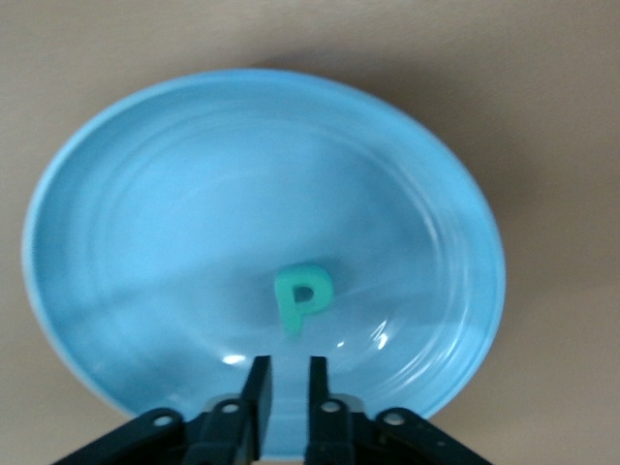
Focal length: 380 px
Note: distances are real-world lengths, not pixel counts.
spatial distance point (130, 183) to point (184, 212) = 24 mm.
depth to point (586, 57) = 134 mm.
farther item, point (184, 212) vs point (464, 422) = Point (464, 422).
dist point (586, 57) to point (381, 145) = 80 mm.
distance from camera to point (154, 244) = 167 mm.
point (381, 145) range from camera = 137 mm.
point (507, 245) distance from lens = 170 mm.
